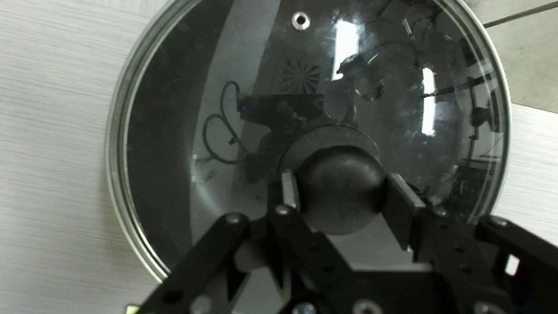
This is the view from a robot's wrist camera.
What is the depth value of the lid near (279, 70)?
20.9 cm
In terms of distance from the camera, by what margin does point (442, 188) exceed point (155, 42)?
3.5 cm
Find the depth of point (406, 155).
22.5 cm
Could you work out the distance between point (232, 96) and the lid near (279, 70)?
3.5 cm
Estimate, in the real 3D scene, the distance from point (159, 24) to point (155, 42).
1.1 cm
